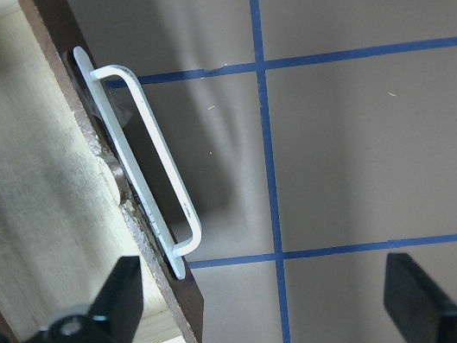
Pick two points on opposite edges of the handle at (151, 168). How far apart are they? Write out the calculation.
True size ≈ 16.3 cm
Edges: (105, 67), (189, 252)
Size in the image = √((189 − 105)² + (252 − 67)²) = 203 px
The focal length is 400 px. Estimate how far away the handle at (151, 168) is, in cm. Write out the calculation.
Distance from the camera = focal length × true size ÷ size in the image = 400 × 16.3 ÷ 203 = 32.1 cm
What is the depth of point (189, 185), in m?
0.490
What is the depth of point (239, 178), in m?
0.487
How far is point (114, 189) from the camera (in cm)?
31.7
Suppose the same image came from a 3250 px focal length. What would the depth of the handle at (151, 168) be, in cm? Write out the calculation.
Distance from the camera = focal length × true size ÷ size in the image = 3250 × 16.3 ÷ 203 = 261.0 cm
